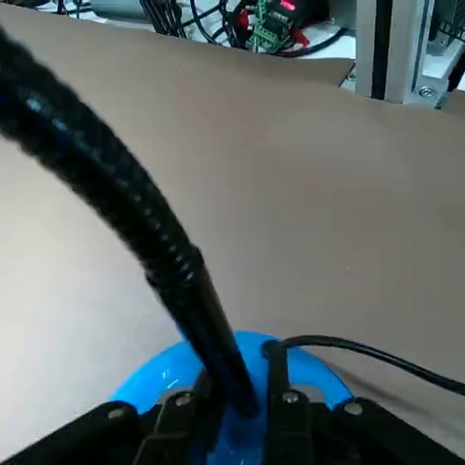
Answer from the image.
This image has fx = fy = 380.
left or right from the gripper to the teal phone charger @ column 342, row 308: not in the image
pixel of the metal frame post: column 396, row 49
wrist frame vert delta from the gripper's centerline to the black stem @ column 134, row 233 (cm): up by 6.5
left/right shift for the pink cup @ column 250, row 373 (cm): not visible
